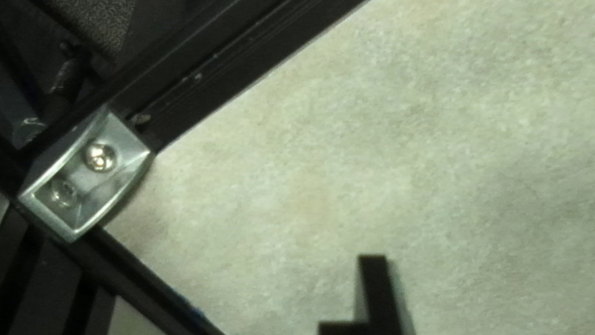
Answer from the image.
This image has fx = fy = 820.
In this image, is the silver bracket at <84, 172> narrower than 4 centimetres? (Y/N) Y.
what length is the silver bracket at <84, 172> 3.5 centimetres.
